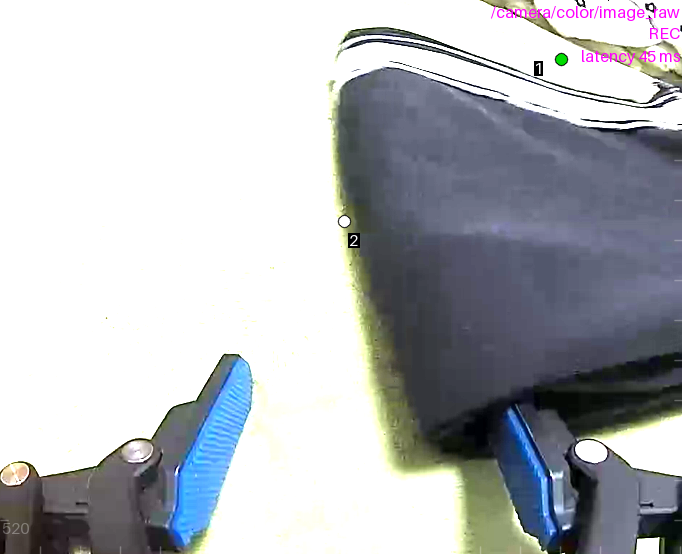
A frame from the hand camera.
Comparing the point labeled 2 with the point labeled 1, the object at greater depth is the point labeled 1.
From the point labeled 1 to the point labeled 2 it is 50 cm.
